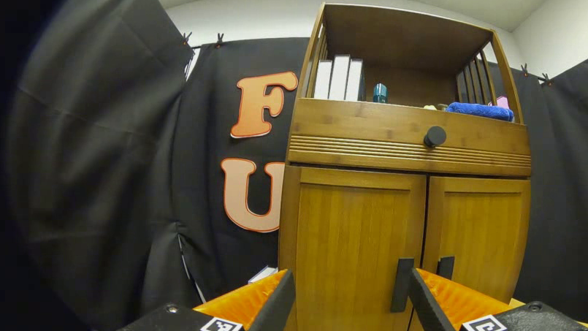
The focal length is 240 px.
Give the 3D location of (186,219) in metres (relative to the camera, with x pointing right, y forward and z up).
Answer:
(-0.497, 0.952, -0.268)

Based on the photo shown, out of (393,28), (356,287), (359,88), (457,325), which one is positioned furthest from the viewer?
(393,28)

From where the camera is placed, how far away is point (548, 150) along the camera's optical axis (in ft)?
2.10

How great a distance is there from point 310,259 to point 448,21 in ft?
2.85

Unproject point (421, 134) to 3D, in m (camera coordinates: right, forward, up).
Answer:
(0.253, 0.412, 0.071)

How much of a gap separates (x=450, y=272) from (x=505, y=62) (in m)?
0.66

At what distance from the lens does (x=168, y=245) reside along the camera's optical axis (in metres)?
0.86

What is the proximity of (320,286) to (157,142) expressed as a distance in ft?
2.93

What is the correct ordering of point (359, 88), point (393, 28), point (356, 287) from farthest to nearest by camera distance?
point (393, 28) > point (359, 88) > point (356, 287)

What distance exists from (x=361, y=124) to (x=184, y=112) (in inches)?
34.78

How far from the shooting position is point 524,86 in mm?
698

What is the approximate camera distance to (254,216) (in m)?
0.91

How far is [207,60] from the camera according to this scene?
1.06 meters

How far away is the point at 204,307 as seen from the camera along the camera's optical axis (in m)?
0.09

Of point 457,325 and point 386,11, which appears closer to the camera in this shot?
point 457,325

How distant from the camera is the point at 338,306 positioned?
0.40 metres

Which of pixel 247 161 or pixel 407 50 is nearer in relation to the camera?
pixel 407 50

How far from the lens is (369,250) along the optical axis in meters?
0.40

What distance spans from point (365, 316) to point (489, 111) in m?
0.61

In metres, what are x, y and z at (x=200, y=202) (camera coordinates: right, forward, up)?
(-0.428, 0.981, -0.185)

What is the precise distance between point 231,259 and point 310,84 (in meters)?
0.88

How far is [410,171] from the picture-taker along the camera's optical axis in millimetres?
411

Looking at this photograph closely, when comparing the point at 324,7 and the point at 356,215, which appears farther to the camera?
the point at 324,7
